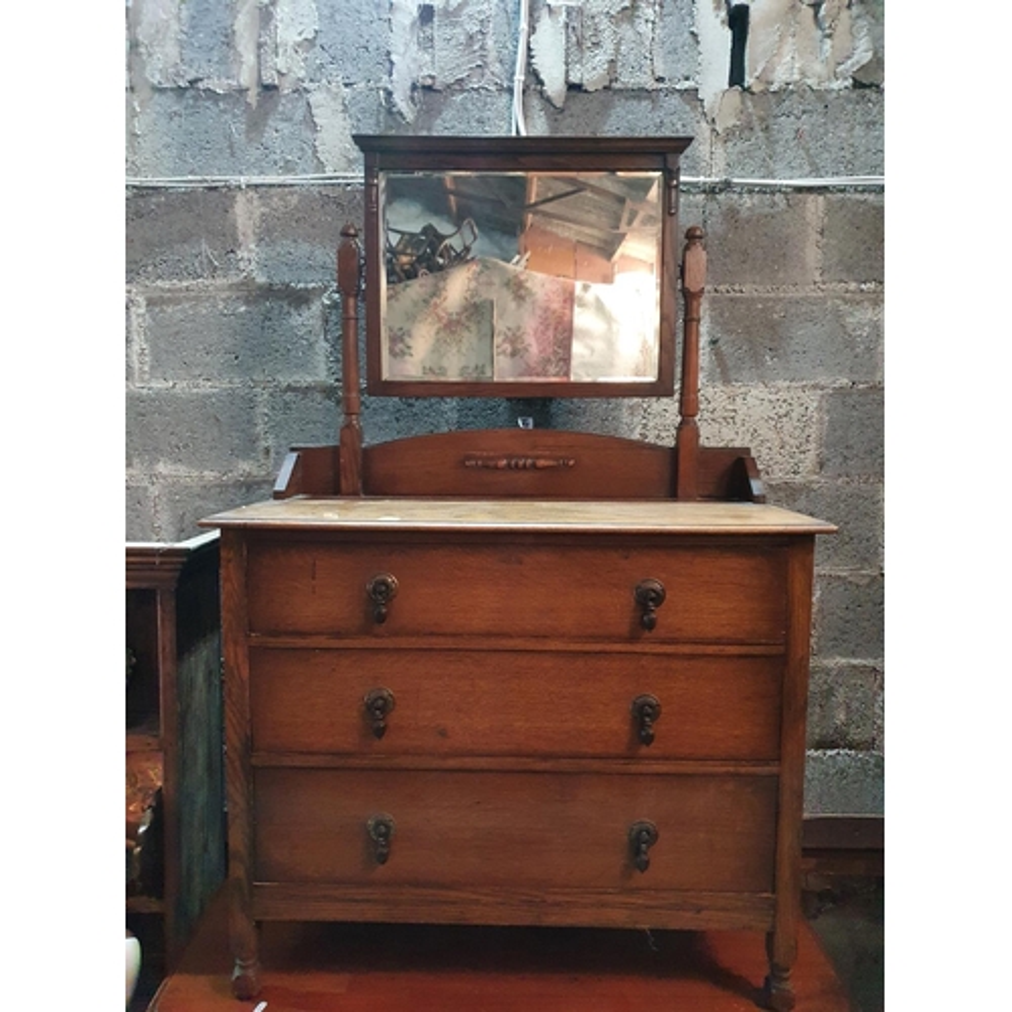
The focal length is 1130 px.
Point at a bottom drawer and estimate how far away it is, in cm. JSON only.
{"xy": [517, 828], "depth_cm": 166.1}
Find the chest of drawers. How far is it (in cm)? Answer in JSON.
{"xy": [517, 717], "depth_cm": 164.5}
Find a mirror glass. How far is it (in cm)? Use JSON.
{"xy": [521, 276], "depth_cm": 202.1}
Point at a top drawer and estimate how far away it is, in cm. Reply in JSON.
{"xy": [519, 589], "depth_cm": 163.6}
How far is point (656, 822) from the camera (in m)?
1.65
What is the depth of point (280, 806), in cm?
167.0
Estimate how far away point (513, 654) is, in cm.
164.1
